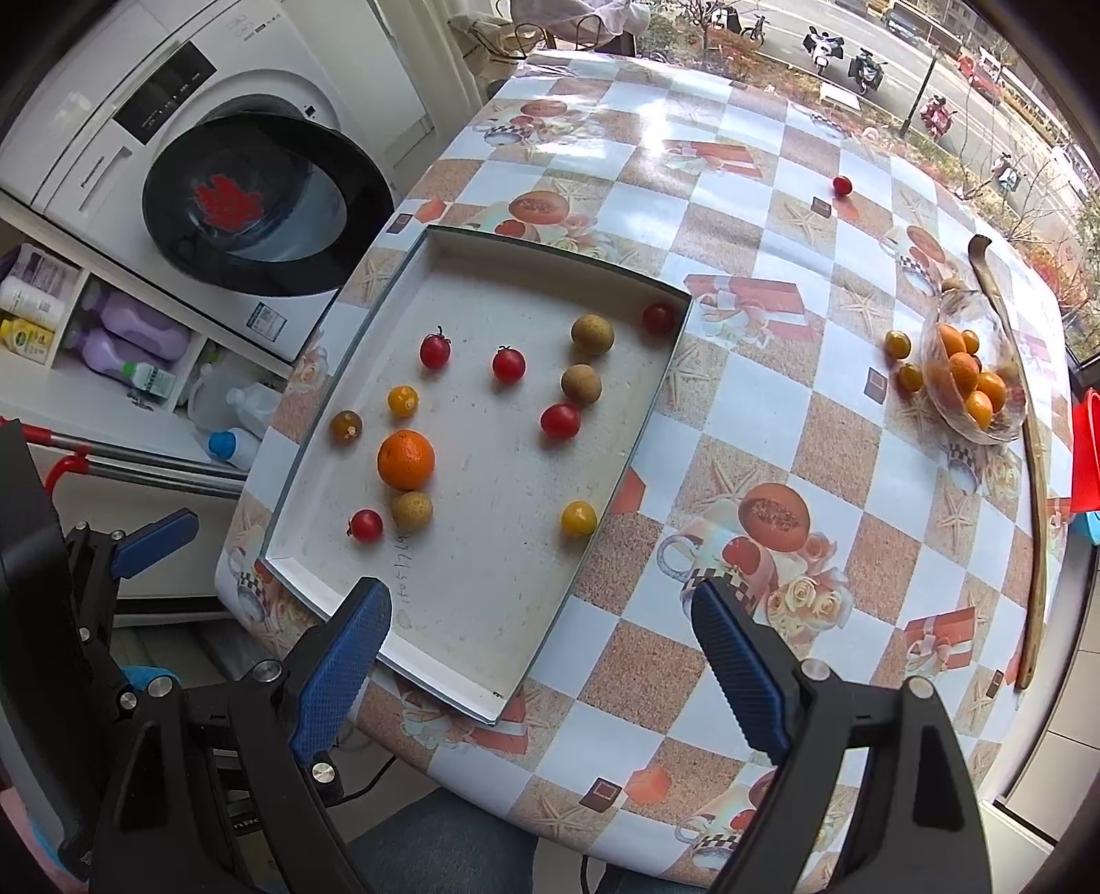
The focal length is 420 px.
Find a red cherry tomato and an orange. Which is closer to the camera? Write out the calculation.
Red cherry tomato: at (437, 346), depth ≈ 27.6 cm
Orange: at (406, 457), depth ≈ 25.1 cm
Compare the depths: 25.1 < 27.6
Answer: orange
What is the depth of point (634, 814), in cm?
21.3
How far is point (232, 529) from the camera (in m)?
0.313
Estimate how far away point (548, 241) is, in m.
0.300
